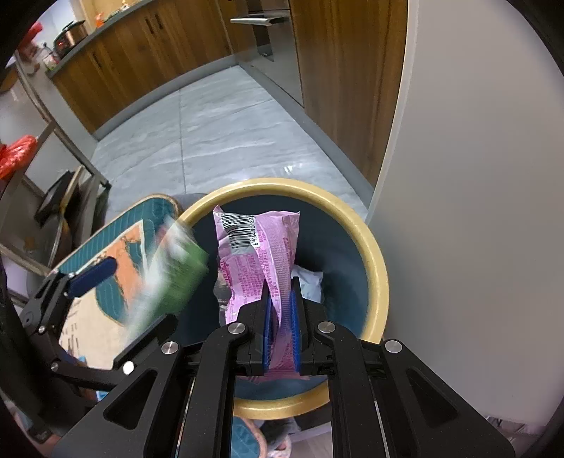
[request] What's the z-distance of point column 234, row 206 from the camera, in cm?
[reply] Approx. 26.6 cm.
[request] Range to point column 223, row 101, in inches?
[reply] Approx. 34.7 in.
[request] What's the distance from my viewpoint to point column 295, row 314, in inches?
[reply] Approx. 3.4 in.
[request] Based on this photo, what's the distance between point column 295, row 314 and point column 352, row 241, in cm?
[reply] Approx. 14.6 cm.
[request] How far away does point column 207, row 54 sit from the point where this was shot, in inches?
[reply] Approx. 39.4 in.
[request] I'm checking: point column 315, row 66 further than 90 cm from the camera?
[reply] Nope.
